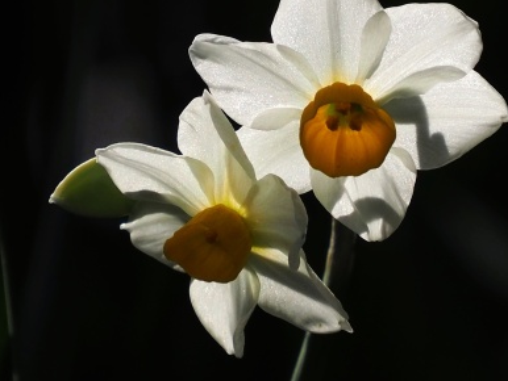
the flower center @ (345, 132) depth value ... 166 millimeters
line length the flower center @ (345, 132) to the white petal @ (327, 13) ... 16 millimeters
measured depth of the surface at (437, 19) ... 168 millimeters
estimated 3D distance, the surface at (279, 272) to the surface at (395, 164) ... 21 millimeters
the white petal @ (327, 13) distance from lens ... 170 millimeters
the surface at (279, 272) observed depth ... 173 millimeters
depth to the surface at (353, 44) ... 171 millimeters
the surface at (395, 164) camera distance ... 172 millimeters
